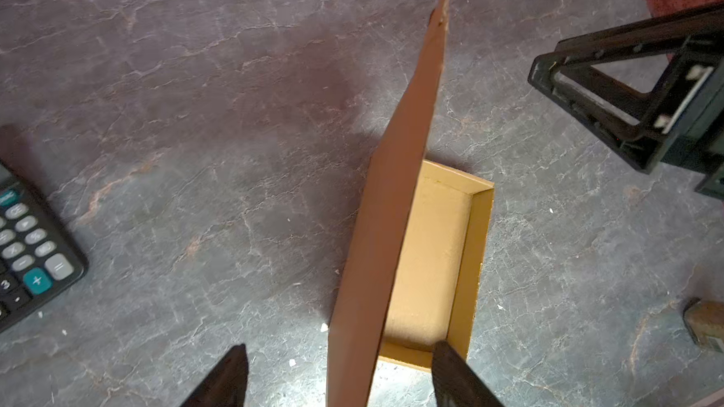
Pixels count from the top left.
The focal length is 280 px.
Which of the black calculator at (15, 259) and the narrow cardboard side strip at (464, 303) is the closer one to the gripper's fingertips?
The narrow cardboard side strip.
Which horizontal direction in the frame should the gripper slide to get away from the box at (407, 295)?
Left.
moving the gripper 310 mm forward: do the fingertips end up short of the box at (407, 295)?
No.
